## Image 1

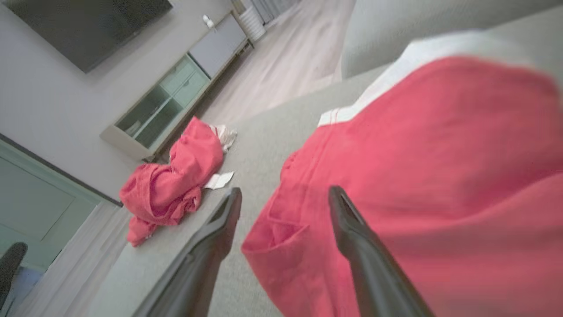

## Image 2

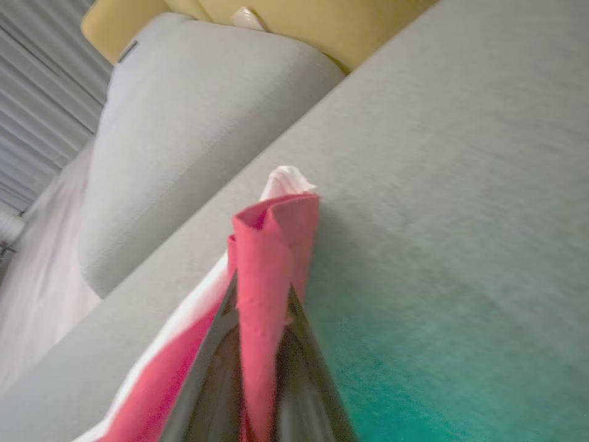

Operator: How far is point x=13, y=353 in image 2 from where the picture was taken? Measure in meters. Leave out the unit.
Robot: 1.24
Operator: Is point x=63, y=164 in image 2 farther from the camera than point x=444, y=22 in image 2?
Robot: yes
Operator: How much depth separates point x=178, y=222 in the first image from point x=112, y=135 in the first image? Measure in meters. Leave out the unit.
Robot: 1.40
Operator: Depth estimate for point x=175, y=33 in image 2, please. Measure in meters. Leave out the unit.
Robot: 1.08
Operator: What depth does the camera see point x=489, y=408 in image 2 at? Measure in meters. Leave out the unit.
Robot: 0.10
